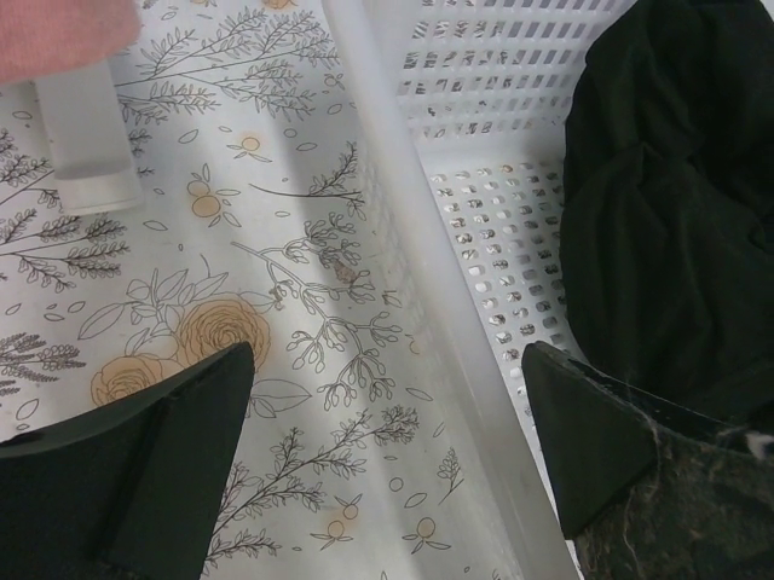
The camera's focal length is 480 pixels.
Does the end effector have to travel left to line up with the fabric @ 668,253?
No
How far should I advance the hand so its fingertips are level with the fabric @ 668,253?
Looks like 6.5 cm.
